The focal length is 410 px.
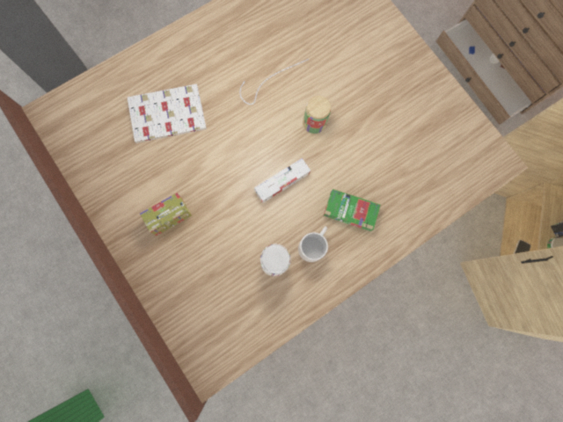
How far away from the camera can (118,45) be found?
2.340m

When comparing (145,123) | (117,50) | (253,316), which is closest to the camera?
(253,316)

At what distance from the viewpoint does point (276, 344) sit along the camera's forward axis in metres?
1.235

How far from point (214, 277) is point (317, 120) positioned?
583 millimetres

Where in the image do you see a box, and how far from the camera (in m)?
(281, 180), 1.297 m

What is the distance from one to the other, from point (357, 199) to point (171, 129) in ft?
2.124

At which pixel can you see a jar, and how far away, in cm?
[274,259], 115.2 cm

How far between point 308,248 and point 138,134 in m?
0.666

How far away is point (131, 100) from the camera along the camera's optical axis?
135.5cm

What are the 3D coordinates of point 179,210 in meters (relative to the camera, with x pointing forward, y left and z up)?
(1.223, 0.305, 0.001)

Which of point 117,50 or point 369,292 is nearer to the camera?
point 369,292

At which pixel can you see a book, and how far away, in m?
(166,113), 1.351 m

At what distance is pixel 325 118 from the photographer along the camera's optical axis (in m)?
1.270

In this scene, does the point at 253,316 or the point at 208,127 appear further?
the point at 208,127

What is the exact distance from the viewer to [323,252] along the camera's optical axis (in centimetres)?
127.4

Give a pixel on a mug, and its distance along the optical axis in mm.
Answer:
(313, 246), 1295 mm

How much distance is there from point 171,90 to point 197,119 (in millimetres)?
136

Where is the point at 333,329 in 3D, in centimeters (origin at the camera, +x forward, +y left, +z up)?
(207.6, -26.8, -60.3)

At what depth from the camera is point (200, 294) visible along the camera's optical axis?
49.40 inches

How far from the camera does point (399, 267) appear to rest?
2153 millimetres

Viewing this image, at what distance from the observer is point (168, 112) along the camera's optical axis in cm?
135.2
